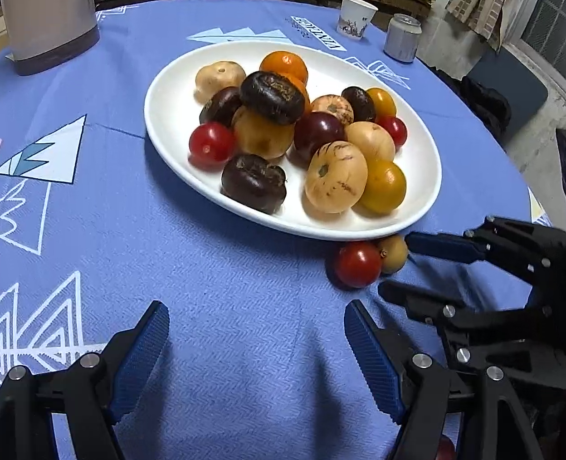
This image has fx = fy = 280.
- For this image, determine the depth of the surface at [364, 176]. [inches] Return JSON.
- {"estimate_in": 6.4}
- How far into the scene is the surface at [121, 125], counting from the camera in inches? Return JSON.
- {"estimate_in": 8.0}
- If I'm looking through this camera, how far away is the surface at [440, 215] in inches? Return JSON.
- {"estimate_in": 9.0}
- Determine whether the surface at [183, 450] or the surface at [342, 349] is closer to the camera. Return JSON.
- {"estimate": "surface at [183, 450]"}
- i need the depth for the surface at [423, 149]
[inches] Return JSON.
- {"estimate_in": 9.2}
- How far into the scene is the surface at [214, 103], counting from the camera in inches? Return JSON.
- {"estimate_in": 6.8}
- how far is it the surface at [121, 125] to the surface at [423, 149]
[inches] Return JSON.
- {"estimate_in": 10.9}
